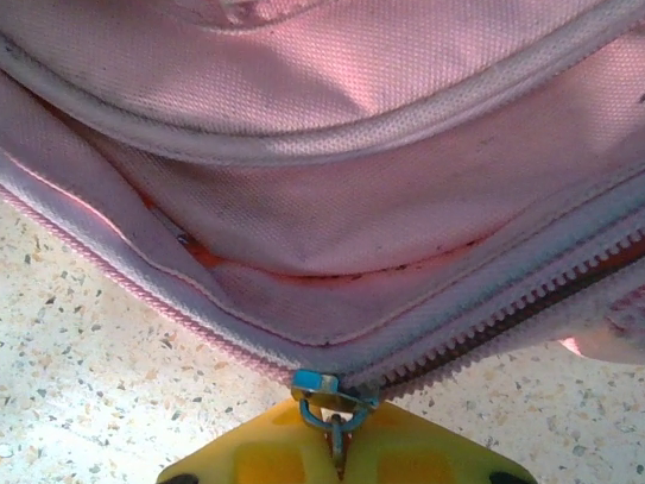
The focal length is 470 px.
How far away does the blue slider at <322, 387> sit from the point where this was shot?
3.0 inches
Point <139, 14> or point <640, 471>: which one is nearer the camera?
Point <139, 14>
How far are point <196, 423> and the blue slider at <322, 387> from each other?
3.1 inches
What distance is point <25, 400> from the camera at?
5.6 inches
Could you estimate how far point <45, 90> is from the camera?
3.6 inches
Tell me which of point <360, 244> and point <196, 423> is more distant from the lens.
Point <196, 423>
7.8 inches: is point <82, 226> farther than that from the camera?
No
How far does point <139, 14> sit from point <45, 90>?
0.9 inches
